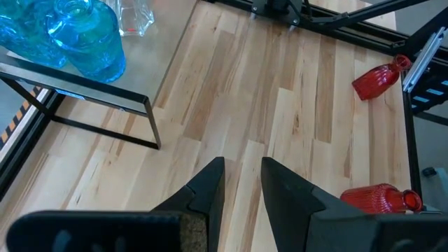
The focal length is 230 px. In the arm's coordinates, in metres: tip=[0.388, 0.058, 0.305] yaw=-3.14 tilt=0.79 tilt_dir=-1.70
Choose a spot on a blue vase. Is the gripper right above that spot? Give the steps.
Blue vase: at (81, 22)
Going straight down, the gripper lands at: (208, 214)
Error right in the picture ≈ -0.148 m
Error up in the picture ≈ 0.162 m
Picture right, in the arm's axes = (cos(yaw), sin(yaw)) = (cos(-3.14), sin(-3.14)) = (-1.000, -0.002)
Picture up, in the arm's axes = (-sin(yaw), cos(yaw)) = (0.002, -1.000)
Move = error right × picture right + error up × picture up = -0.148 × (-1.000, -0.002) + 0.162 × (0.002, -1.000) = (0.148, -0.162) m
New position = tip + move = (0.388, 0.058) + (0.148, -0.162) = (0.536, -0.104) m
Distance to move = √(0.148² + (-0.162)²) = 0.219 m
Lined up (within 0.02 m)? 0.219 ≥ 0.02, so no
